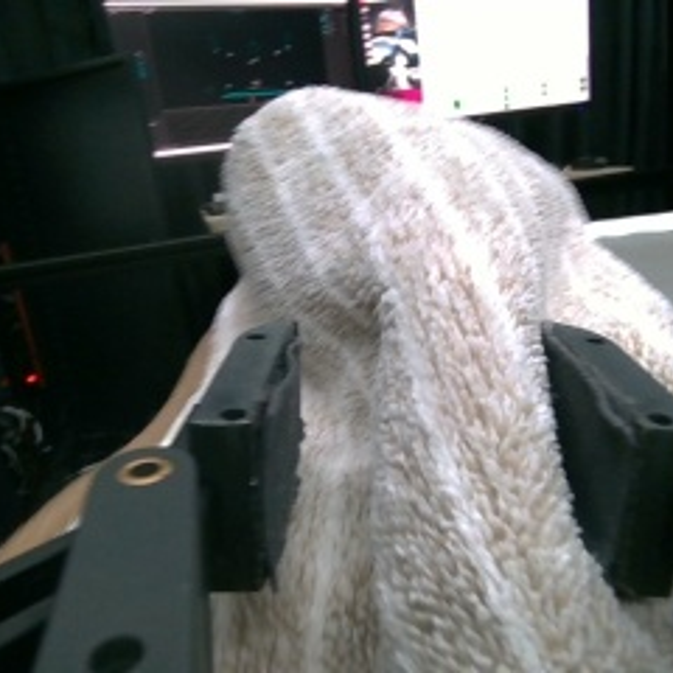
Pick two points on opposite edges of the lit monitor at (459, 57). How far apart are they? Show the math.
Physical size ~ 59.4 cm
Endpoints: (365, 57), (587, 57)
Size in the image = 587 - 365 = 222 px
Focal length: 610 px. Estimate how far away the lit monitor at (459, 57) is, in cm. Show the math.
Depth = focal length * physical size / size in the image = 610 * 59.4 / 222 = 163.2 cm
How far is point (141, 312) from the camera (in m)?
1.56
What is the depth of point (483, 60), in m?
1.61
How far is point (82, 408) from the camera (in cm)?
175.8
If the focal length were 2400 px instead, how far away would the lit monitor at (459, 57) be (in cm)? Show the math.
Depth = focal length * physical size / size in the image = 2400 * 59.4 / 222 = 642.2 cm
